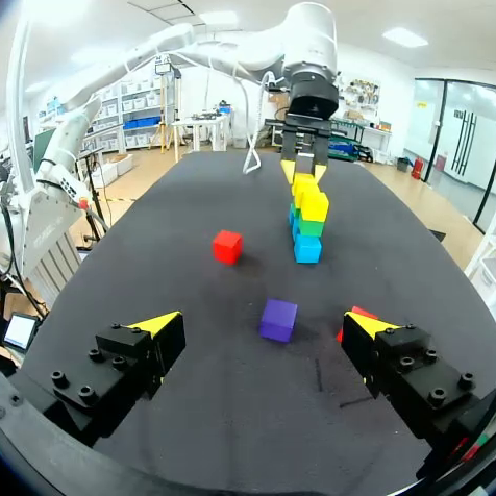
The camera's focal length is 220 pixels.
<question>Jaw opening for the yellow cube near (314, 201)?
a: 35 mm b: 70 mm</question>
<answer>a</answer>
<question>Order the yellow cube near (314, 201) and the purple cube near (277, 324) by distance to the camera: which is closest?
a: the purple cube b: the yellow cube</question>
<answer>a</answer>
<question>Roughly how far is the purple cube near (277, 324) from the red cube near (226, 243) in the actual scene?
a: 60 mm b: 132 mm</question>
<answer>b</answer>
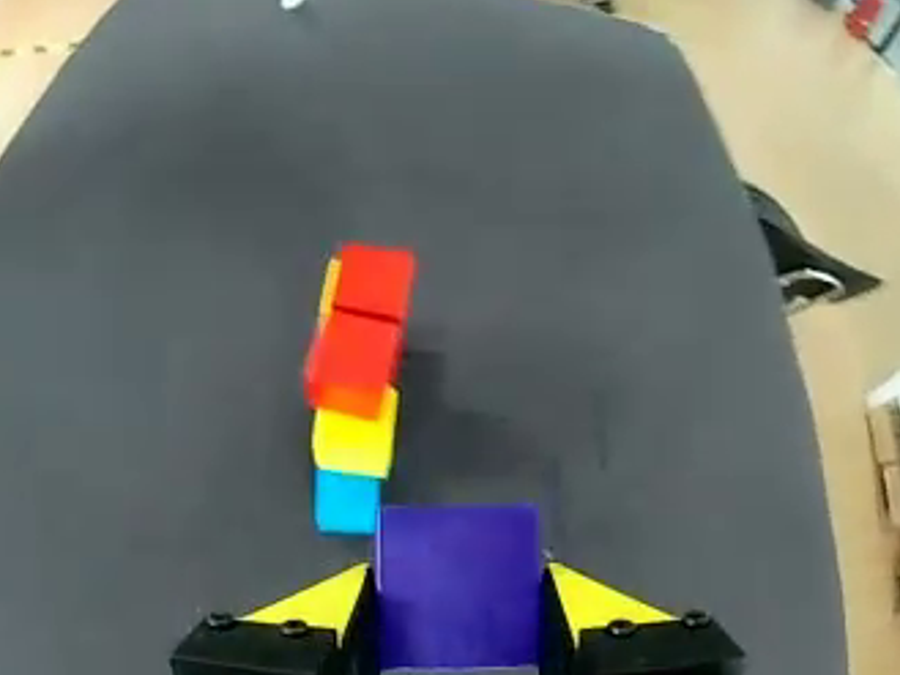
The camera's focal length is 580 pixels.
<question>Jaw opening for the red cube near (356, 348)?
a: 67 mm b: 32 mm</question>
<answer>b</answer>
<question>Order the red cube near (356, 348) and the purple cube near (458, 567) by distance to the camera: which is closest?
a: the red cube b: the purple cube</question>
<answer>b</answer>
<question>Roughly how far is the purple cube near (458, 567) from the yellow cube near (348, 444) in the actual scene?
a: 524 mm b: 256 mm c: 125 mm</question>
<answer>c</answer>
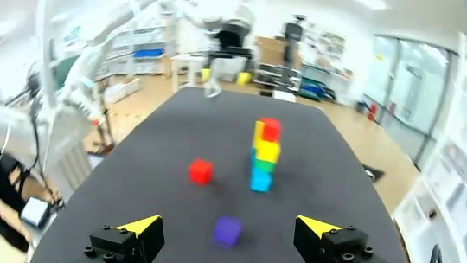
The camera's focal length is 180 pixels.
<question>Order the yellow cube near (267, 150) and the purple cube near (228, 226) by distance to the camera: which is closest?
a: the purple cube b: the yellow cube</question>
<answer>a</answer>
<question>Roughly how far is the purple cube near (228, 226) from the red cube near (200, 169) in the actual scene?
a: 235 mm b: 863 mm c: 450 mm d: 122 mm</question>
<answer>d</answer>
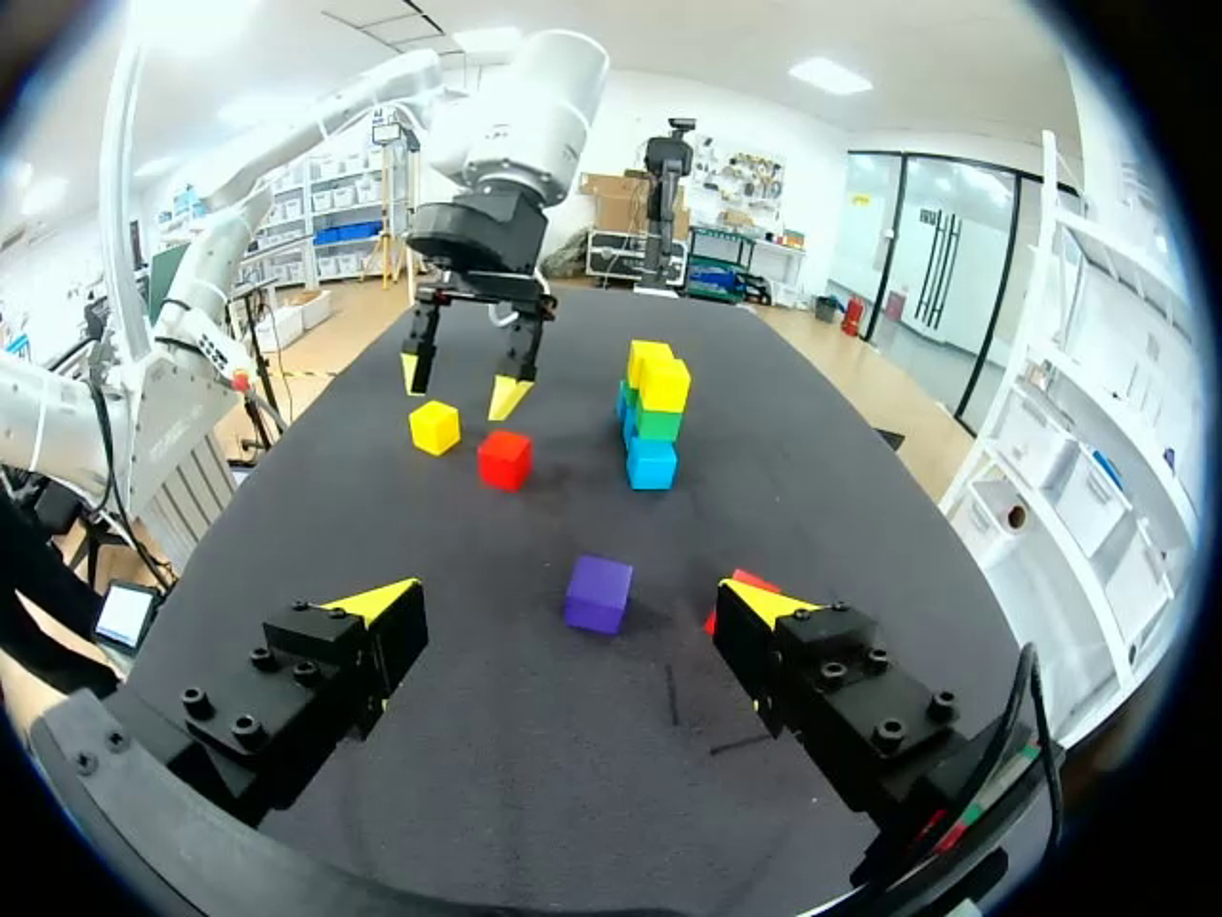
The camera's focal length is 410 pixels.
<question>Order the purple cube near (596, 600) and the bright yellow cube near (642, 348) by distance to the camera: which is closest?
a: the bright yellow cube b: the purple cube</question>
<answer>b</answer>
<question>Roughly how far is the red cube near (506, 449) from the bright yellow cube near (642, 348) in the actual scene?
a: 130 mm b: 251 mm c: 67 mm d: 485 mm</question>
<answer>a</answer>
